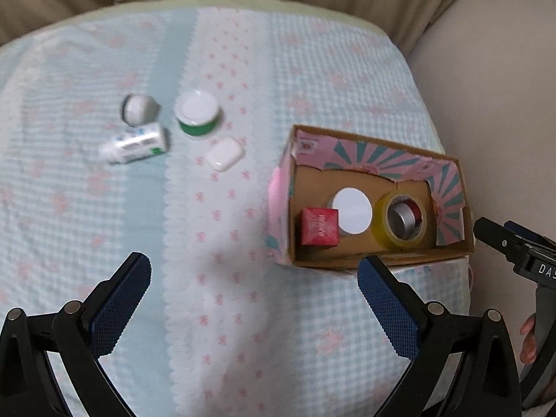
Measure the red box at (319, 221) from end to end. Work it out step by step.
Real span ≈ 4.1 cm
Edge pixels: (319, 207), (319, 245)
Span in pixels = 245 - 207 = 38 px
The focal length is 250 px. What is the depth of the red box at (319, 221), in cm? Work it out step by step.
Depth = focal length × real span / span in pixels = 250 × 4.1 / 38 = 27.0 cm
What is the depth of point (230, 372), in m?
0.268
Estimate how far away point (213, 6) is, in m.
0.513
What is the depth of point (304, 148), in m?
0.338
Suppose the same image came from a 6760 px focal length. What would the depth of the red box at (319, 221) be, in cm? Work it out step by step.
Depth = focal length × real span / span in pixels = 6760 × 4.1 / 38 = 729.4 cm
